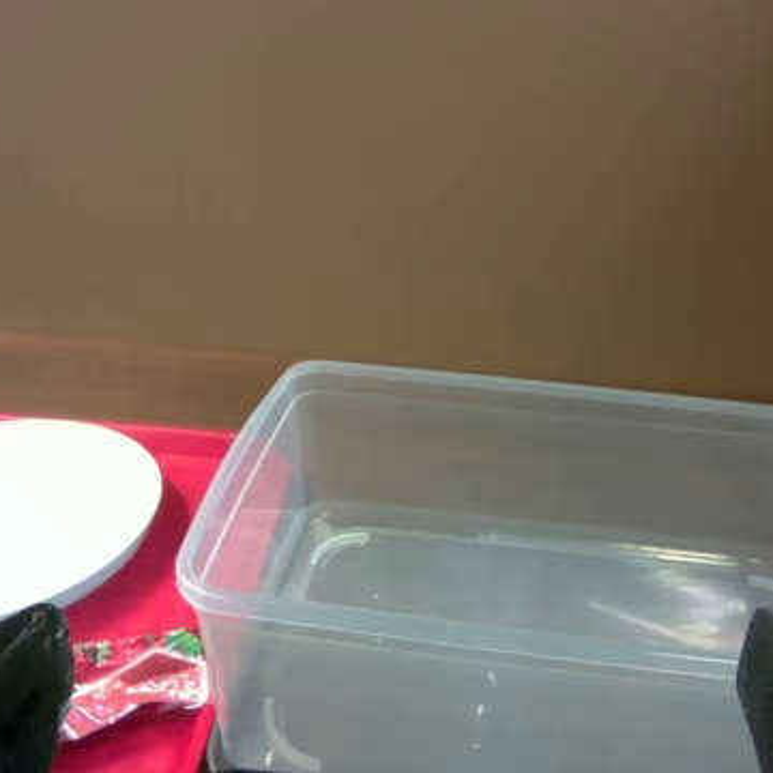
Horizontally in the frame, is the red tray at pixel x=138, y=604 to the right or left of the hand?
Left.

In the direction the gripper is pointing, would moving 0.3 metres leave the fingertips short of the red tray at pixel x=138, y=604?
No.

